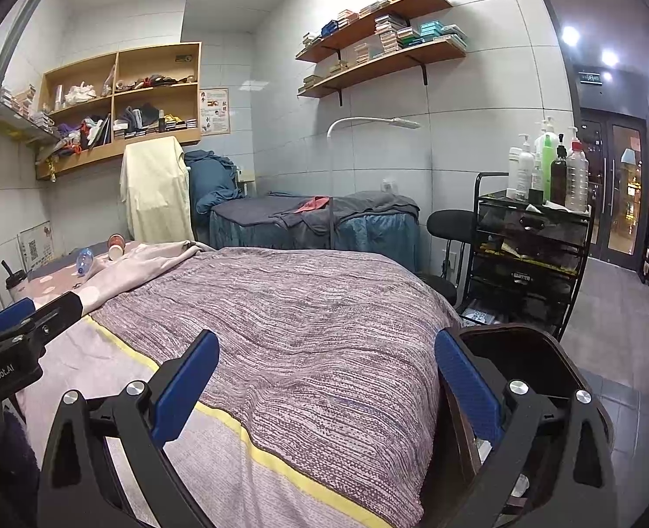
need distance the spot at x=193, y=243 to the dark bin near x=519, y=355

roughly 97.4 centimeters

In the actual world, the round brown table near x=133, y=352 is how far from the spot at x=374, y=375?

I can't tell, because I don't see any round brown table.

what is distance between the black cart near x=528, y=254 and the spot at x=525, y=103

roughly 72.6 centimeters

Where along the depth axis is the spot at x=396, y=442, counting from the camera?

roughly 18.2 centimeters

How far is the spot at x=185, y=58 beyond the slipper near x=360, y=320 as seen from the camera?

I can't answer that: there isn't a slipper in the photo.

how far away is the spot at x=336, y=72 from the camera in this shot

roughly 131.9 centimeters

